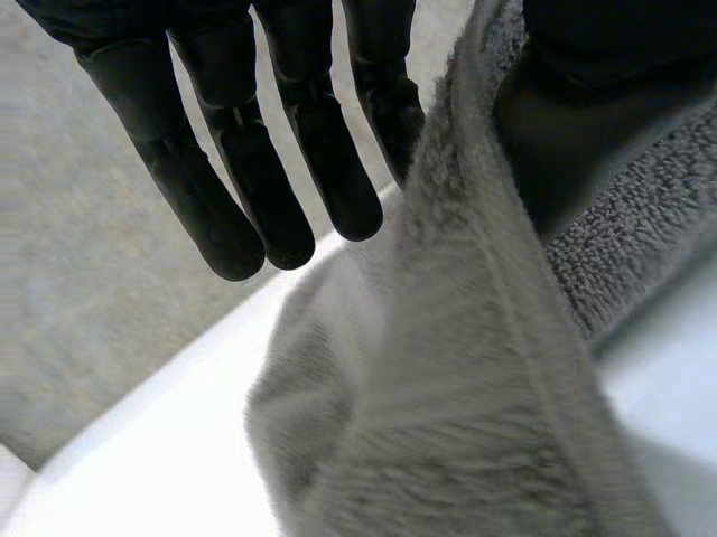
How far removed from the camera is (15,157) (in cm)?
50.7

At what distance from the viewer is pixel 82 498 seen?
13.90 inches

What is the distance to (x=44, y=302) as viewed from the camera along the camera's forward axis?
528mm

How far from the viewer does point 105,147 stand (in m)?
0.54

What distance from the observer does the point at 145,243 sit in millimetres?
564

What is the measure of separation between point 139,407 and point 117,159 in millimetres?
304

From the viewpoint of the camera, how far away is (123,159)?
548mm

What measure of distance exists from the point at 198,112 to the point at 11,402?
1.392ft

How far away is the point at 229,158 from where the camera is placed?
0.445 feet

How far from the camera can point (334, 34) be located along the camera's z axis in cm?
63.6

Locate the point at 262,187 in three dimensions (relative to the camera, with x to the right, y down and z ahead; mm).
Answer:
(-30, -26, 136)

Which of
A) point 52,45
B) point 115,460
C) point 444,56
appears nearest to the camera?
point 115,460

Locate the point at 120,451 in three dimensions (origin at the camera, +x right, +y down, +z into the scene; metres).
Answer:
(-0.213, 0.160, 0.389)

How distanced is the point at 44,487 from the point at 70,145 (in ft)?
1.25

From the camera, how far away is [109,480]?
0.35 metres

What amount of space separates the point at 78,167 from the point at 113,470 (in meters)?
0.37

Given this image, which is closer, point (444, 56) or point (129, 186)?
point (129, 186)

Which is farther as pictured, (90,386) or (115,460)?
(90,386)

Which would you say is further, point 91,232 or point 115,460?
point 91,232

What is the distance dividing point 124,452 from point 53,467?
7.60 inches

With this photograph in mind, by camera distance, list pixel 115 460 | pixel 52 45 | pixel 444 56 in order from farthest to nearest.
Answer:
pixel 444 56, pixel 52 45, pixel 115 460

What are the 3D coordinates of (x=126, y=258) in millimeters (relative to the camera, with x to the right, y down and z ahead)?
(-298, -17, 557)

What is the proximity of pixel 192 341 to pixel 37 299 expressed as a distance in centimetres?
18.6
